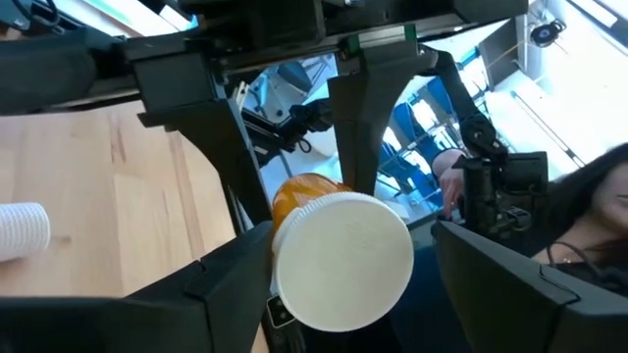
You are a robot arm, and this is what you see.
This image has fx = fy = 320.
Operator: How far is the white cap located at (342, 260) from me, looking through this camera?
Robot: About 95 millimetres from the camera.
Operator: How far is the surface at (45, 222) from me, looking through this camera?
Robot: About 279 millimetres from the camera.
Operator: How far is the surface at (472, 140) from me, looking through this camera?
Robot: About 566 millimetres from the camera.
